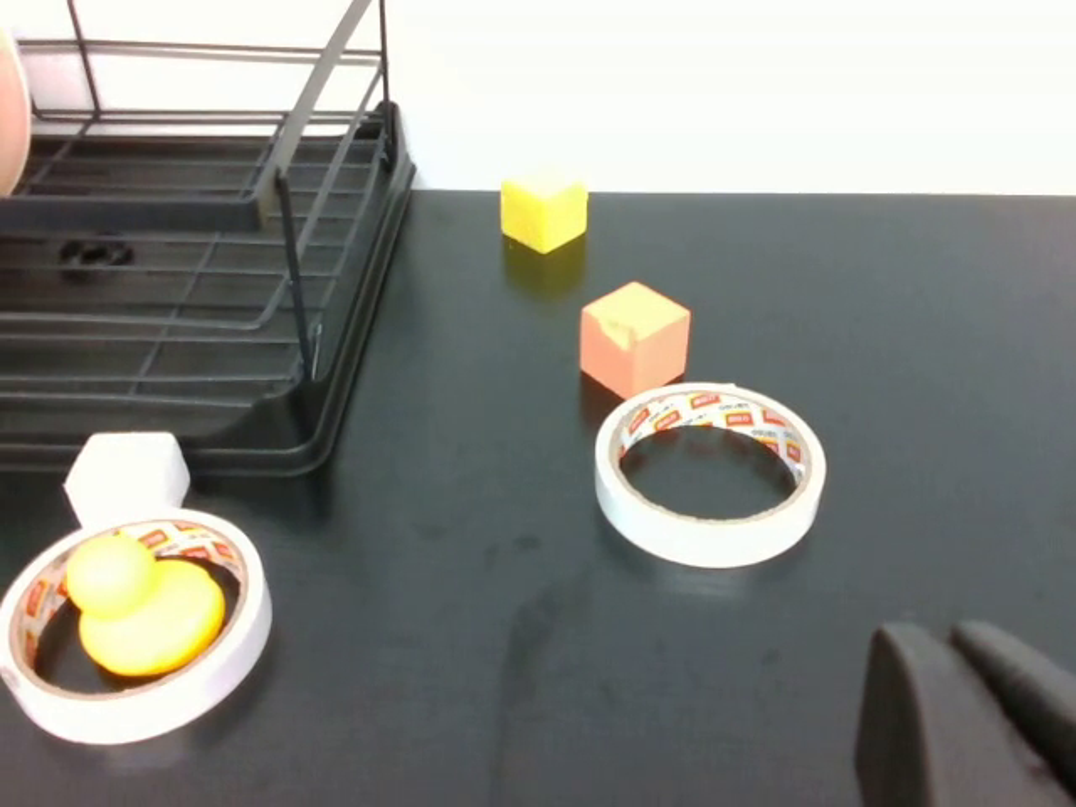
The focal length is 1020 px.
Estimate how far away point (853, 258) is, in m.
0.599
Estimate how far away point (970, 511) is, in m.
0.440
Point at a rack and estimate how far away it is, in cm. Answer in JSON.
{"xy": [192, 278], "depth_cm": 55.9}
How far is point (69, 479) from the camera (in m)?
0.410
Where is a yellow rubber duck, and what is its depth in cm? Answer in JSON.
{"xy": [152, 612], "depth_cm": 36.5}
